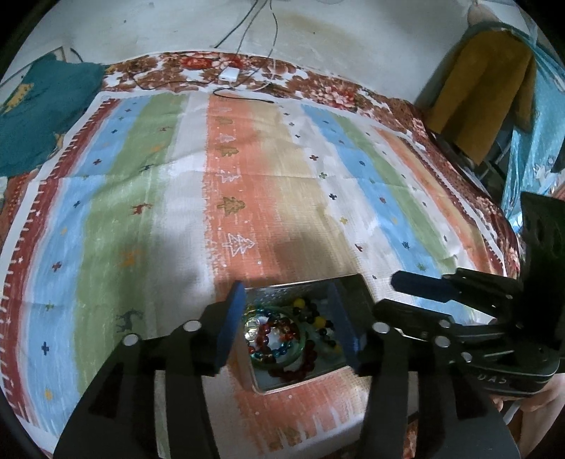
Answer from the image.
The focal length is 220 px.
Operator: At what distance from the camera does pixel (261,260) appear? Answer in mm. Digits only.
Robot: 277
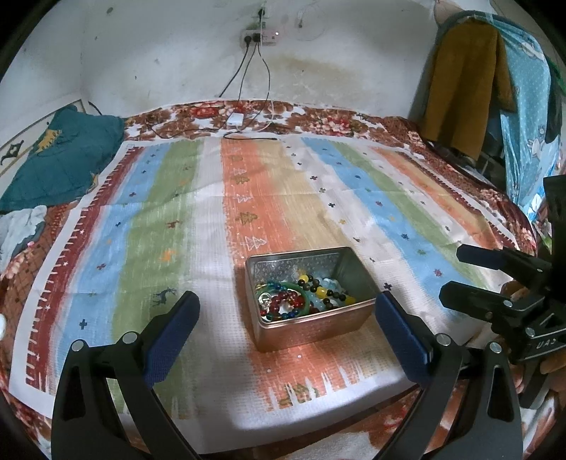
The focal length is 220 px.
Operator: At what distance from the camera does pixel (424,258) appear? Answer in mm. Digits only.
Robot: 376
